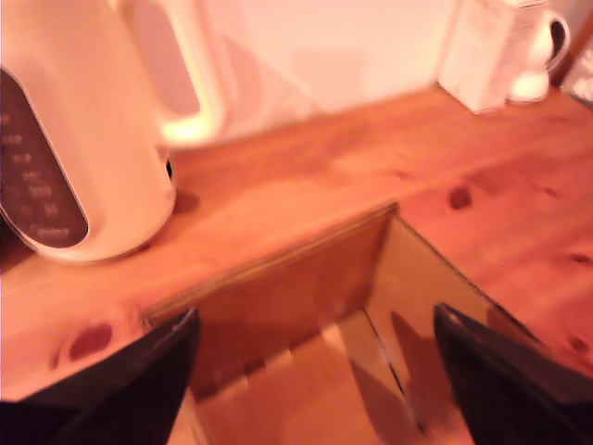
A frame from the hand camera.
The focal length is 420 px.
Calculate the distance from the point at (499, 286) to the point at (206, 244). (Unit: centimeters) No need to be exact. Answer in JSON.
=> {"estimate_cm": 30}
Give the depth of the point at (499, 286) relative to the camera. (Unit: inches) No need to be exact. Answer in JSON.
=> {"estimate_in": 16}
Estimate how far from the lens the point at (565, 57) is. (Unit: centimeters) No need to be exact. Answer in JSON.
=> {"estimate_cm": 65}
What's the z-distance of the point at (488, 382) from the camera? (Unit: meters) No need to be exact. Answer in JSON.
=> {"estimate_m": 0.10}
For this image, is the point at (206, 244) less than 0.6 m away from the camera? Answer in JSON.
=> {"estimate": true}
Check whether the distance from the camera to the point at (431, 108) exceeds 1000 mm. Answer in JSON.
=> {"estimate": false}
